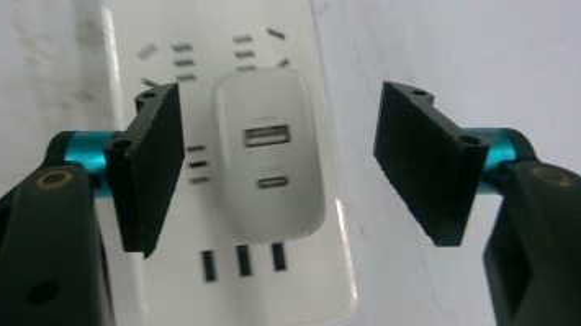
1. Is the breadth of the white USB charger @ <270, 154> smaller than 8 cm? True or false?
True.
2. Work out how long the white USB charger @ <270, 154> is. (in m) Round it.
0.07 m.
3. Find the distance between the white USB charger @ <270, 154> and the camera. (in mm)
138 mm.
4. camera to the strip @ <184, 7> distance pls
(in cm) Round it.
14 cm.
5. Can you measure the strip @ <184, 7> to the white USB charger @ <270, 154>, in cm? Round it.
7 cm.
